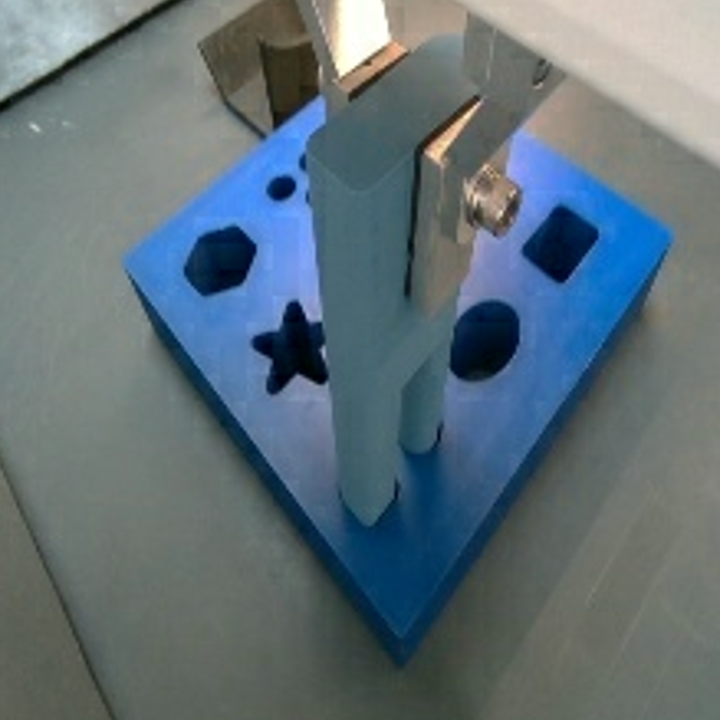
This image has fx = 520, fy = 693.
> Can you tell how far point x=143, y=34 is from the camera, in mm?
About 511 millimeters
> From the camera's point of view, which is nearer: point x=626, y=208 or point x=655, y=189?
Point x=626, y=208
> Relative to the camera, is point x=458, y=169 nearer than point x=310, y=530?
Yep
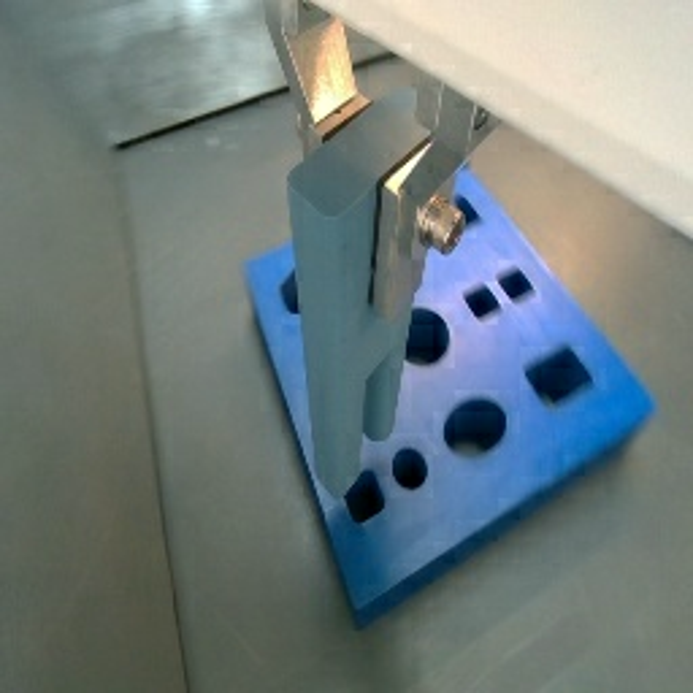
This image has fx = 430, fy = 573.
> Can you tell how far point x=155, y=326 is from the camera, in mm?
About 399 millimeters
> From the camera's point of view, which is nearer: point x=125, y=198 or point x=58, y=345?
Point x=58, y=345
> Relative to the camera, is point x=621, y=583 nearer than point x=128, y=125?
Yep
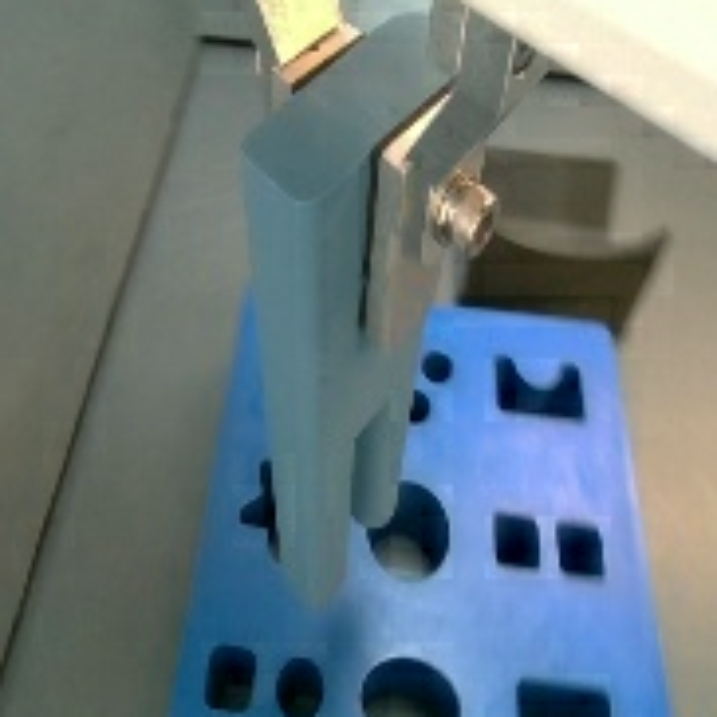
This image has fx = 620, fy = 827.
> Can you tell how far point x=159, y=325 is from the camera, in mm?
About 436 millimeters
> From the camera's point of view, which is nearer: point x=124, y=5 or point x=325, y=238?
Point x=325, y=238
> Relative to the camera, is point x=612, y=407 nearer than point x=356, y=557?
Nope
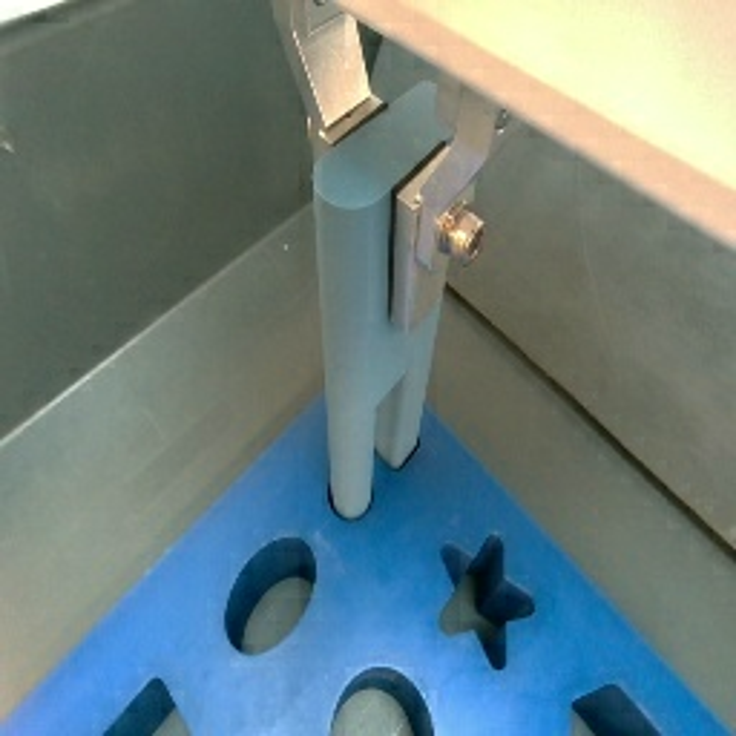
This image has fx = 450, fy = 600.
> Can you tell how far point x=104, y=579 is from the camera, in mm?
About 246 millimeters
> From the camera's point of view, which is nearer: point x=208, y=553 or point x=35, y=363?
Point x=208, y=553
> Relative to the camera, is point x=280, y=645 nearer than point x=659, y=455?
Yep
